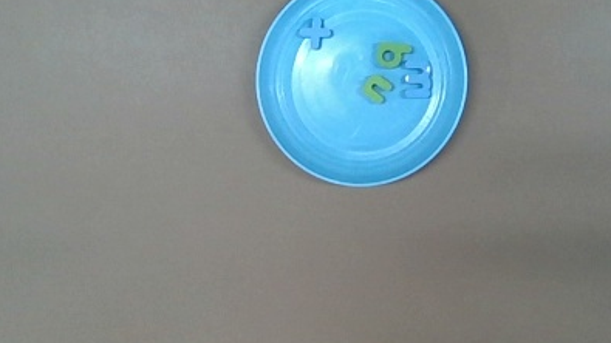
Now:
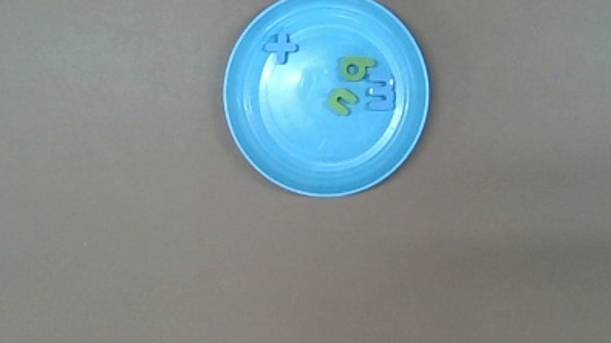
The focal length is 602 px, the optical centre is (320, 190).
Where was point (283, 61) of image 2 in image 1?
[317, 46]
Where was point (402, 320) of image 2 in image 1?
[434, 313]
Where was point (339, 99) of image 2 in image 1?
[374, 86]
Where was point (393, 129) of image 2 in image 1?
[429, 117]
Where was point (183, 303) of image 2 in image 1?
[212, 291]
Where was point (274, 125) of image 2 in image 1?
[307, 113]
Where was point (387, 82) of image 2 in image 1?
[424, 69]
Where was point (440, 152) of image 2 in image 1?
[476, 142]
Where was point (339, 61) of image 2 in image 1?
[375, 47]
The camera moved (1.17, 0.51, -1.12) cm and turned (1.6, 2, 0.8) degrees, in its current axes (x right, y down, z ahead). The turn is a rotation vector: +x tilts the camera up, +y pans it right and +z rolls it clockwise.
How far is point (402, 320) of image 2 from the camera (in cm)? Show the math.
Same point in image 1: (434, 313)
Lens distortion: small
With the camera's turn undone = (434, 313) rotated by (-1.6, -2, -0.8) degrees = (415, 328)
Disparity in x = 415 - 402 = 13 px
Pixels from centre = 415 - 320 = 95 px
Depth = (focal length * move right - pixels from centre * move ahead) / disparity = (602 * 1.17 - 95 * (-1.12)) / 13 = (704.34 - (-106.4)) / 13 = 810.74 / 13 = 62.4 cm
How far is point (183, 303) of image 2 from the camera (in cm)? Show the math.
Same point in image 1: (212, 291)
Lens distortion: small
With the camera's turn undone = (212, 291) rotated by (-1.6, -2, -0.8) degrees = (191, 311)
Disparity in x = 191 - 183 = 8 px, too small to triangulate
Estimated depth ≈ 64.4 cm
